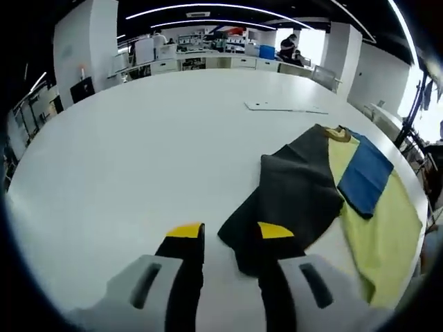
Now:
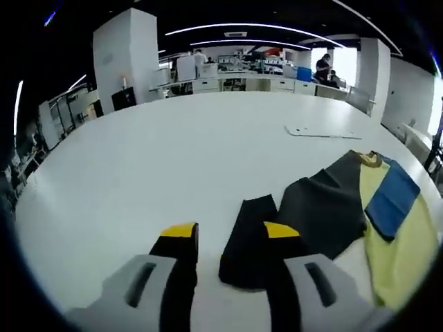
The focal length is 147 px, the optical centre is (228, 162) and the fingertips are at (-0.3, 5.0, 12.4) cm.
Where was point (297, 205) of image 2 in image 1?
[266, 185]
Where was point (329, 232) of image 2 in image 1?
[303, 213]
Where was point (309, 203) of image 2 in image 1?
[277, 182]
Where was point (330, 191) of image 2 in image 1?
[298, 168]
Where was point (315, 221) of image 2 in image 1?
[288, 201]
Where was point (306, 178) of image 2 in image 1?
[268, 155]
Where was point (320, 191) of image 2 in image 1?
[286, 168]
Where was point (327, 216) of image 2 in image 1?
[297, 196]
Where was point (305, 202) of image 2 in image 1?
[270, 182]
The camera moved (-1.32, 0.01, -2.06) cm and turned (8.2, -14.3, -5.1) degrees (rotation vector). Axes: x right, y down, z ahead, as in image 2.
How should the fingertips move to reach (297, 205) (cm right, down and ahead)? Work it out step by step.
Same point in image 1: (266, 185)
Lens distortion: too large to triangulate
Estimated depth ≈ 16.7 cm
Right of the camera ≈ 8.9 cm
Down from the camera ≈ 5.5 cm
From the fingertips = (right, down, depth) − fingertips = (8.9, 5.5, 16.7) − (-0.3, 5.0, 12.4) = (9.2, 0.5, 4.3) cm
Between the fingers? no
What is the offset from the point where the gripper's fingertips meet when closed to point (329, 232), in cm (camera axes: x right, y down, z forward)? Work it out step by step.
Same point in image 1: (303, 213)
Lens distortion: too large to triangulate
Estimated depth ≈ 13.5 cm
Right of the camera ≈ 12.7 cm
Down from the camera ≈ 8.7 cm
From the fingertips = (right, down, depth) − fingertips = (12.7, 8.7, 13.5) − (-0.3, 5.0, 12.4) = (13.0, 3.7, 1.1) cm
Between the fingers? no
